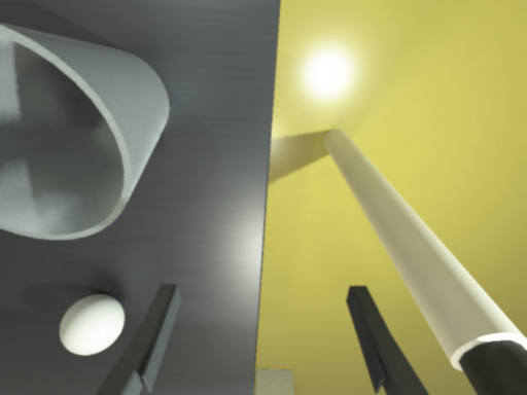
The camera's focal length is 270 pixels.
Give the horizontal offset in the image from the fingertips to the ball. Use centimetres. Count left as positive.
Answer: 16.6
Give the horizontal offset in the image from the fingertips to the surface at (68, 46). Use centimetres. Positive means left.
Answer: 7.5
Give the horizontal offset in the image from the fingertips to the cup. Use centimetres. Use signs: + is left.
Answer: 12.7
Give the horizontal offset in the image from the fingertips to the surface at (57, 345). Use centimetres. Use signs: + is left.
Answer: 27.2
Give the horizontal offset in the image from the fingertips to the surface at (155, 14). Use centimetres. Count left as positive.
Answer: 6.7
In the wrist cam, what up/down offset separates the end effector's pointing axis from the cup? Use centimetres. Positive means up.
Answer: 5.8
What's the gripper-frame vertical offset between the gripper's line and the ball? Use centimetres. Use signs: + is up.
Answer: -12.5
